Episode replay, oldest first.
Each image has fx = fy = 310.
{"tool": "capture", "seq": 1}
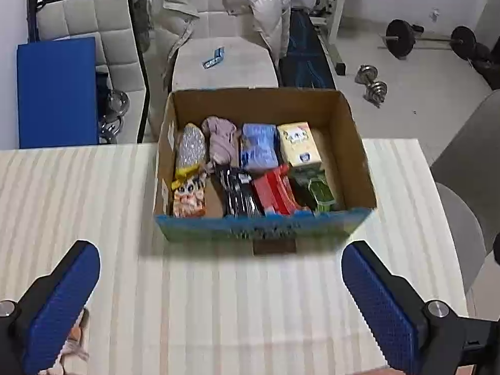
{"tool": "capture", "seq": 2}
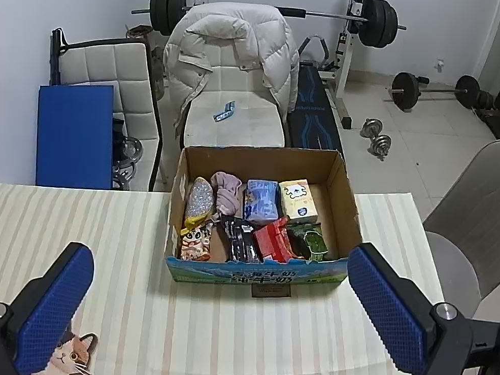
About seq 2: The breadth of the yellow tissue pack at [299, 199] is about 70 millimetres.
